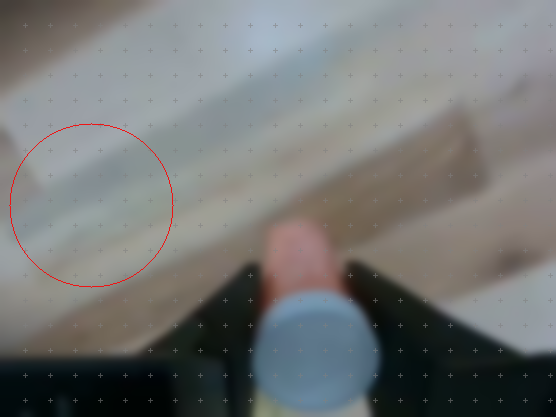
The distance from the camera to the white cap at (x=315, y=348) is 7.4 cm.
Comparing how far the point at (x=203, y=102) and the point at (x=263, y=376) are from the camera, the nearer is the point at (x=263, y=376).
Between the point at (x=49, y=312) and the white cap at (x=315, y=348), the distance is 17.6 cm.
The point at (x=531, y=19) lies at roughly 15.3 cm from the camera.
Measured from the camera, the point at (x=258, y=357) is 7.4 cm away.
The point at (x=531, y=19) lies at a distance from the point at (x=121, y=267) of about 20.6 cm.
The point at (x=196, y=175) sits 17.4 cm from the camera.
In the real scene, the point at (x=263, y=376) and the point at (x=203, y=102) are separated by 12.4 cm, point to point.
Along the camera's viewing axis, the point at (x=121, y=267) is 18.6 cm out.
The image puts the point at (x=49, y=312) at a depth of 19.4 cm.
